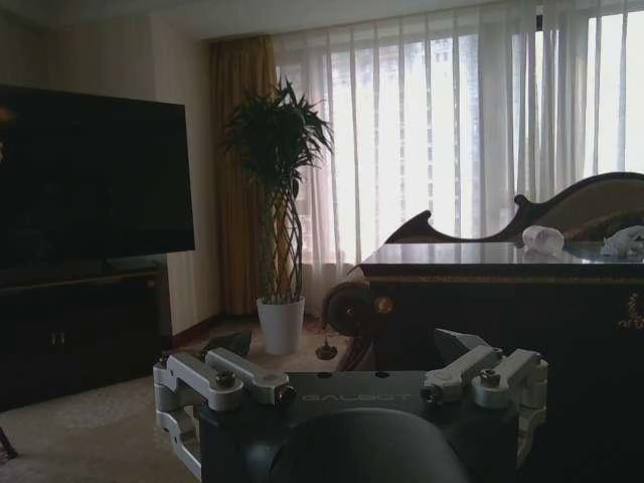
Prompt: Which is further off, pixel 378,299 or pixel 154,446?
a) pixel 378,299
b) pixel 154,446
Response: b

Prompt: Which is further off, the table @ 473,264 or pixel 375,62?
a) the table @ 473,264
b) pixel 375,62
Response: b

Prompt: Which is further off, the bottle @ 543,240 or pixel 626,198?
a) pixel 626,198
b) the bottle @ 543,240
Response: a

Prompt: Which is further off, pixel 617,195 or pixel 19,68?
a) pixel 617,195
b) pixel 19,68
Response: b

